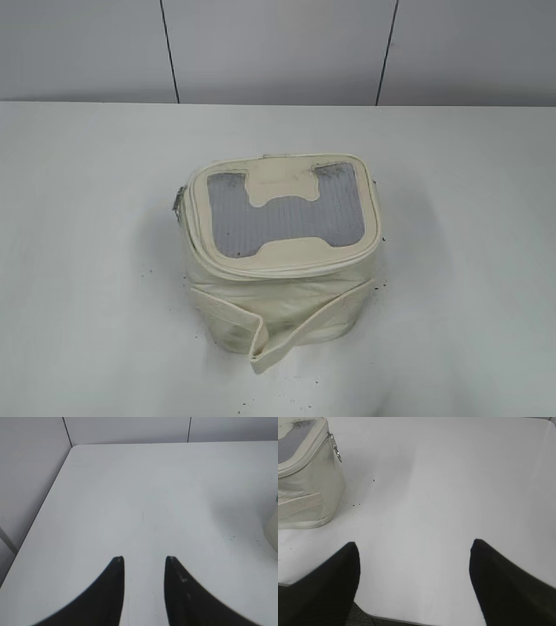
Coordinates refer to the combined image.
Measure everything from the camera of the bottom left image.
1. Compute the distance along the gripper's forward axis from the finger tips to the bag @ <273, 528>. Report lengths in millimetres.
approximately 260 millimetres
2. Where's the bag @ <273, 528> relative to the claw, left or right?
right
